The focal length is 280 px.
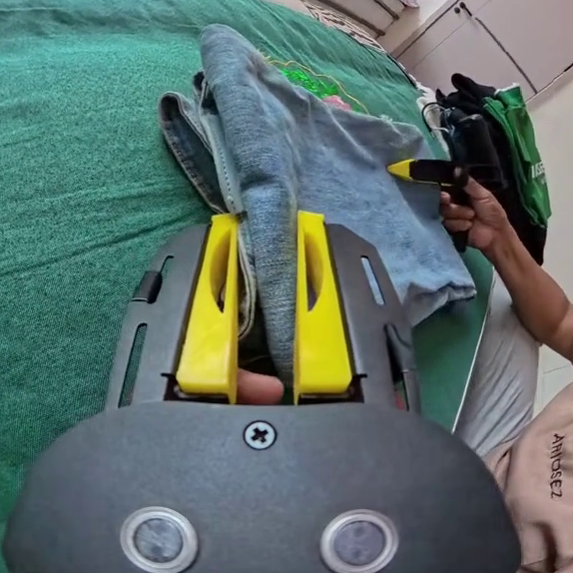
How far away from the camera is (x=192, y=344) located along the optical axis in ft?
0.24

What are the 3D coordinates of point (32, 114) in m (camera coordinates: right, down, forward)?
(-0.192, -0.116, 0.127)

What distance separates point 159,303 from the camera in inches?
3.17

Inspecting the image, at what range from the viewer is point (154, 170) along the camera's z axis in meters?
0.18

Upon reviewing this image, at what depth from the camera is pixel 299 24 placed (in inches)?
16.36

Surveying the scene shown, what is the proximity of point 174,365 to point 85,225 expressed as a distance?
5.38 inches

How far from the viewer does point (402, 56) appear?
1797 millimetres

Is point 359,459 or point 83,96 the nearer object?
point 359,459

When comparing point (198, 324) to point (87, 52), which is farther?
point (87, 52)

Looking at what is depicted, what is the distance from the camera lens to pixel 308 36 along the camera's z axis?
16.71 inches

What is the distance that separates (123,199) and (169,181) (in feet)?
0.13

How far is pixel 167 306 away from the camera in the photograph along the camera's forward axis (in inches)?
3.16

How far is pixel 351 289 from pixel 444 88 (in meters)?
2.65

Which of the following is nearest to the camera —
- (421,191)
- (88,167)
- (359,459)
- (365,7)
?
(359,459)

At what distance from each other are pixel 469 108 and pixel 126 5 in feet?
2.76

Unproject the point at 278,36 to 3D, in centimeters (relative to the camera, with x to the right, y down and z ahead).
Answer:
(-0.8, -42.9, 35.8)

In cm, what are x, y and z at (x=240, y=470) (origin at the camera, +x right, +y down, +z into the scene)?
(-0.8, 3.6, 4.9)

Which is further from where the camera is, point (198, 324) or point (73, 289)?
point (73, 289)

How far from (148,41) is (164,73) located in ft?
0.23

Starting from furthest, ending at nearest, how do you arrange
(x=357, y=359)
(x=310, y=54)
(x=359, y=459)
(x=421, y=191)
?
(x=310, y=54)
(x=421, y=191)
(x=357, y=359)
(x=359, y=459)

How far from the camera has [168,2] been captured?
226 millimetres

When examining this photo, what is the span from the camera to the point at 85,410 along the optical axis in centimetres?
12.5

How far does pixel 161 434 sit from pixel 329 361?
44mm
